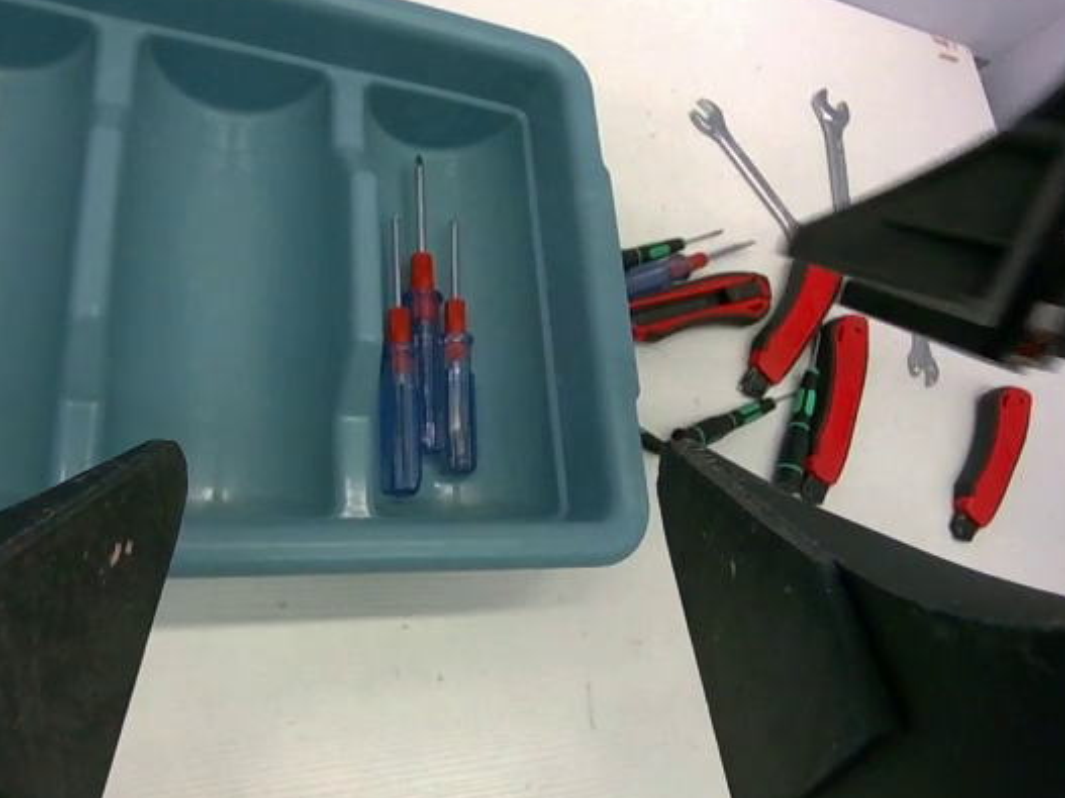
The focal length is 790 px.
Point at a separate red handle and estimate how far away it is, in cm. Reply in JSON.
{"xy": [991, 459], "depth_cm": 60.5}
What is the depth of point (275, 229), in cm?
43.4
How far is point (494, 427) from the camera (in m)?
0.441
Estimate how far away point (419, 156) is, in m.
0.487
